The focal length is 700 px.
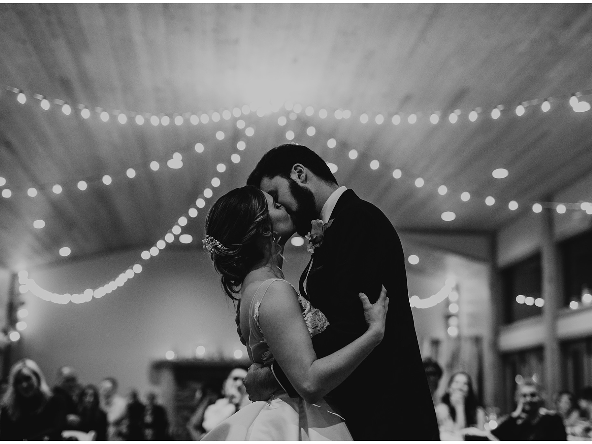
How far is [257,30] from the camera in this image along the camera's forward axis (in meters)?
4.60

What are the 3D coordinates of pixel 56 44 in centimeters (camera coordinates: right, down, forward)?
(-161, -119, 469)

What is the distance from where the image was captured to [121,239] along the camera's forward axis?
36.6 feet

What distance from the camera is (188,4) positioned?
425cm

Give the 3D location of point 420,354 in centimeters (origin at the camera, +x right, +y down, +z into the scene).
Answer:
(28, 30, 155)

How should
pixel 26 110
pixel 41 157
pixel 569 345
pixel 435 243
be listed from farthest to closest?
pixel 435 243
pixel 569 345
pixel 41 157
pixel 26 110

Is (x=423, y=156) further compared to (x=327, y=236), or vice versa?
(x=423, y=156)

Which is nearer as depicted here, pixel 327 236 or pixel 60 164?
pixel 327 236

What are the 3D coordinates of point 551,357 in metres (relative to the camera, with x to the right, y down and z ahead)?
(3.29, 1.75, 8.97)

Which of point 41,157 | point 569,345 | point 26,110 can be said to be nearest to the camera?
point 26,110

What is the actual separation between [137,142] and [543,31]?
379 cm

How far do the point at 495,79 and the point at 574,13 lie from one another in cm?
102

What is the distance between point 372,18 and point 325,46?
51cm

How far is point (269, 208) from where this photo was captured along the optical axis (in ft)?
5.53

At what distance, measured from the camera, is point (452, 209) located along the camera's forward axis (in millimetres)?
9611

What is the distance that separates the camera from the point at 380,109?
19.5 ft

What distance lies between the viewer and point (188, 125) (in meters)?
6.29

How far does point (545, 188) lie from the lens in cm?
860

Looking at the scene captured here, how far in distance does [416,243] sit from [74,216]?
5132 mm

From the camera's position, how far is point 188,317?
11.7m

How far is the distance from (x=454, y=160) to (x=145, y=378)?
22.2 ft

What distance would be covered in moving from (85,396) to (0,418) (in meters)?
1.09

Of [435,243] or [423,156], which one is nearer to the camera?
[423,156]
